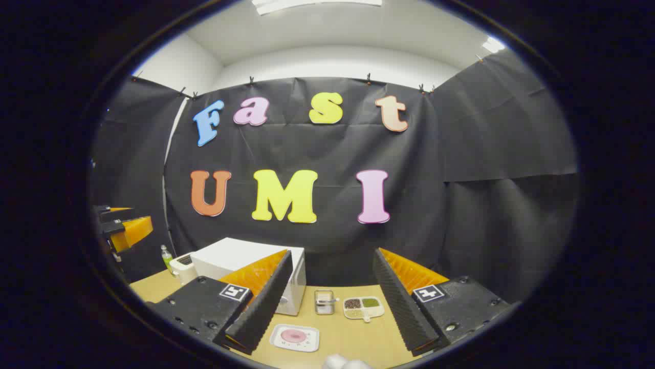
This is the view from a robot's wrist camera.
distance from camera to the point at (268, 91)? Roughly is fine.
approximately 864 millimeters
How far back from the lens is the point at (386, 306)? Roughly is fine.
approximately 481 millimeters
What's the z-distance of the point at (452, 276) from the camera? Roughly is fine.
approximately 577 millimeters
